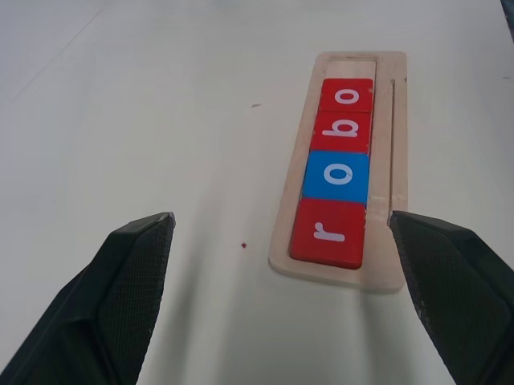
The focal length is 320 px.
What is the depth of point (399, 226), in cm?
9.8
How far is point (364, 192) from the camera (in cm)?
14.1
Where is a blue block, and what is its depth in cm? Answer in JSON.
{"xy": [336, 176], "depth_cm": 14.8}
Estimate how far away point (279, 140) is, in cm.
18.1
